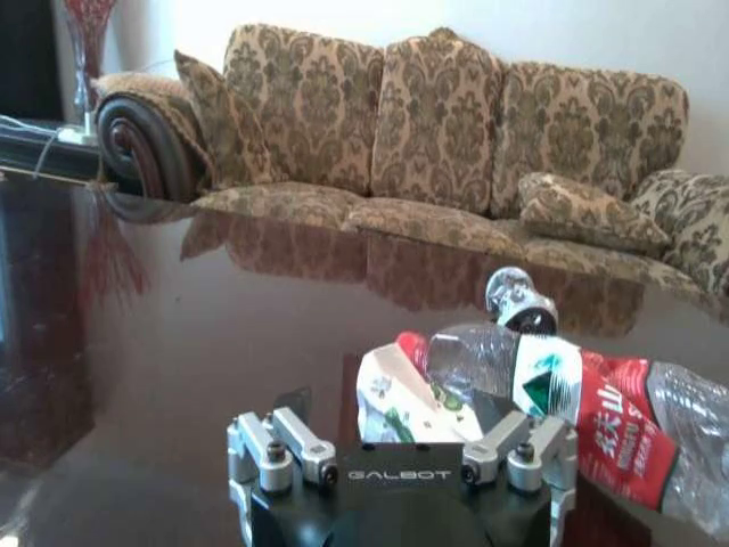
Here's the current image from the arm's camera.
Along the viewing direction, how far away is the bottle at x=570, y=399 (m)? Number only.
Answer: 0.252
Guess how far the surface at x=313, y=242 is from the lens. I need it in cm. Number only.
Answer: 69.9
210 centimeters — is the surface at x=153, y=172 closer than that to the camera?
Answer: Yes
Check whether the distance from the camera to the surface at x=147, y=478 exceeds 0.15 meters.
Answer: Yes
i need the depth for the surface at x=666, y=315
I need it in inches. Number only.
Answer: 24.6
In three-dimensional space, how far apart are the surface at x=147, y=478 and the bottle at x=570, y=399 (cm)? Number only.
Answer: 27.5
